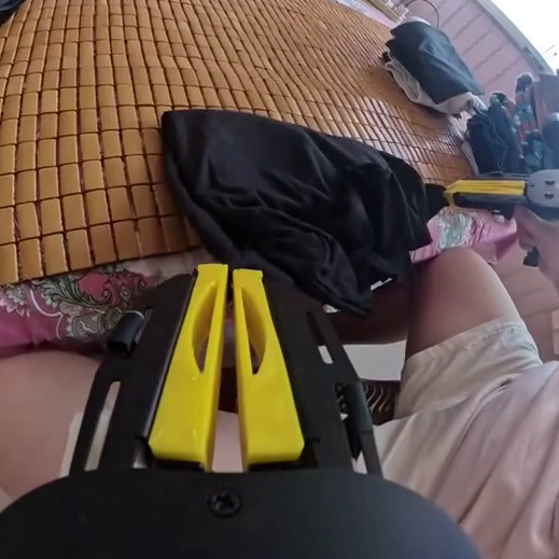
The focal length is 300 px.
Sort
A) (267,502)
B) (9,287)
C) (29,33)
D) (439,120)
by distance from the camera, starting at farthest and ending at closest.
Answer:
(439,120) > (29,33) > (9,287) > (267,502)

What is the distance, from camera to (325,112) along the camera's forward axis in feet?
1.850

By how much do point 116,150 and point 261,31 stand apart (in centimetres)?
51.5

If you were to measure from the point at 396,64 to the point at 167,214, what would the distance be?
90.9 centimetres

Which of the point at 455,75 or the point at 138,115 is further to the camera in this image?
the point at 455,75

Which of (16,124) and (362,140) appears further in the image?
(362,140)

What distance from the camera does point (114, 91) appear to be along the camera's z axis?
345mm

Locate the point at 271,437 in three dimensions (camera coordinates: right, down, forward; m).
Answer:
(-0.001, 0.037, 0.065)

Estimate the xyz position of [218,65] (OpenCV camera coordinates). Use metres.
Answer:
(-0.102, -0.394, 0.464)

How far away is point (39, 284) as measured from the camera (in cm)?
25.2

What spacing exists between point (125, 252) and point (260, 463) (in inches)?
11.75

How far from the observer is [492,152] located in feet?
2.536

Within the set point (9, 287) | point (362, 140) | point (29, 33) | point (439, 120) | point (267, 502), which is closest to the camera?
point (267, 502)

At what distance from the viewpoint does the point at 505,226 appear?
0.918m

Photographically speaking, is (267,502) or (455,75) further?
(455,75)

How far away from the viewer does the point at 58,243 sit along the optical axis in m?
0.267

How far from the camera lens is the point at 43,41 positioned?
0.992ft

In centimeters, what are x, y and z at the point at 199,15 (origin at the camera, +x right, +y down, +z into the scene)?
(-15.4, -57.9, 49.4)

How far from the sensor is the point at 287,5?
0.688 meters

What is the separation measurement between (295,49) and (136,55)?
1.332ft

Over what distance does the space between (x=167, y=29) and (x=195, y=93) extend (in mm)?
202

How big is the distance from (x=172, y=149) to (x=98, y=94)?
0.503ft

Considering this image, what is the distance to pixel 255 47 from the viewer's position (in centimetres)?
53.6
